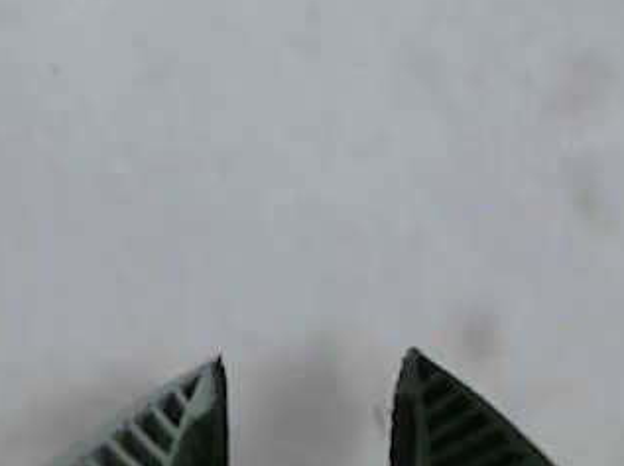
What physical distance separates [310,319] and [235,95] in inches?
1.44

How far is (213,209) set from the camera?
0.448ft

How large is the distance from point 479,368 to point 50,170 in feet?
0.24

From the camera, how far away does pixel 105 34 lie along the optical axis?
136 mm

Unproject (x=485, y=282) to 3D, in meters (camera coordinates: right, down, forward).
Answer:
(0.027, 0.008, 0.138)

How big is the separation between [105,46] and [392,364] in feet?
0.22

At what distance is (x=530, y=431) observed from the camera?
13.9 cm

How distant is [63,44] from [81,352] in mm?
48

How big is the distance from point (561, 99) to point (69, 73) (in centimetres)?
7.6

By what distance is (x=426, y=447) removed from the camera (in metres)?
0.10

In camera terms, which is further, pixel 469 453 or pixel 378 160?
pixel 378 160

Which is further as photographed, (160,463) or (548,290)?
(548,290)

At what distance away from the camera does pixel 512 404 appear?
138 mm

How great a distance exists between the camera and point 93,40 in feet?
0.45

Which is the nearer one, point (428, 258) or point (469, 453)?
point (469, 453)

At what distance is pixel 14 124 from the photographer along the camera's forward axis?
13.5 cm

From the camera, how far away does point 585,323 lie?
0.14m

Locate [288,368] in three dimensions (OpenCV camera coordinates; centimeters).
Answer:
(-0.4, 2.1, 13.7)

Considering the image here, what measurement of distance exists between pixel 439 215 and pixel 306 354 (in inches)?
1.17

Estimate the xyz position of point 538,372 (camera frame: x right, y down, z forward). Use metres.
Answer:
(0.035, 0.021, 0.138)

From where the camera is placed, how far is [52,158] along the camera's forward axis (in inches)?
5.34
